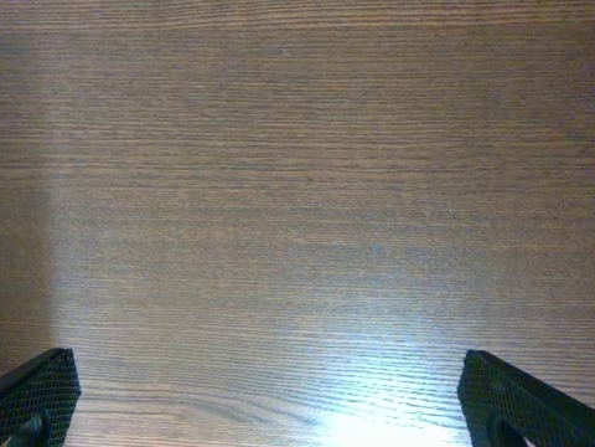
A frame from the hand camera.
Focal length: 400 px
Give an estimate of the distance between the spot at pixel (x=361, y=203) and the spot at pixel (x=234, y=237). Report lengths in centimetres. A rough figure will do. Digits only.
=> 9
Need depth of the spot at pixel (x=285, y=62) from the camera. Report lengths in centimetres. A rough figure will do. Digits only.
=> 26
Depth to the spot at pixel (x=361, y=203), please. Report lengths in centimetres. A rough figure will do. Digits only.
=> 27
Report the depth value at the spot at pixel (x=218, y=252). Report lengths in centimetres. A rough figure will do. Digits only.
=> 28
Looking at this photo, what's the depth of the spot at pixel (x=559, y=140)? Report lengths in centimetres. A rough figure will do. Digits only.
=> 27
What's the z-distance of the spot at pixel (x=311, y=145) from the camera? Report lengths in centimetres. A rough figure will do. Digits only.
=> 27
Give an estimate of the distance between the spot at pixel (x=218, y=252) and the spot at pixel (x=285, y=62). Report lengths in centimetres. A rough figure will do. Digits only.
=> 13
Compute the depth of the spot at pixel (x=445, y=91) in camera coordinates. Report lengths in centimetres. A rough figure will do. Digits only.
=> 26
